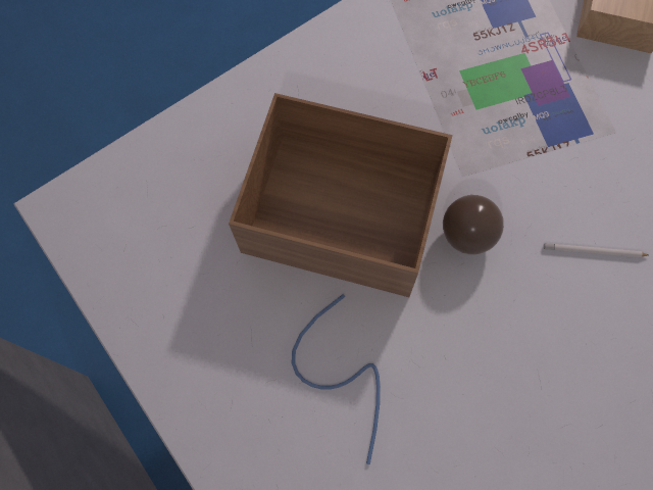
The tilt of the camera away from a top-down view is 20 deg.
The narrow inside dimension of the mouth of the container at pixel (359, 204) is 161 mm.
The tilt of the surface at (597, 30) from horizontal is 90 deg.
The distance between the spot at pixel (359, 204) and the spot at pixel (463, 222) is 139 mm.
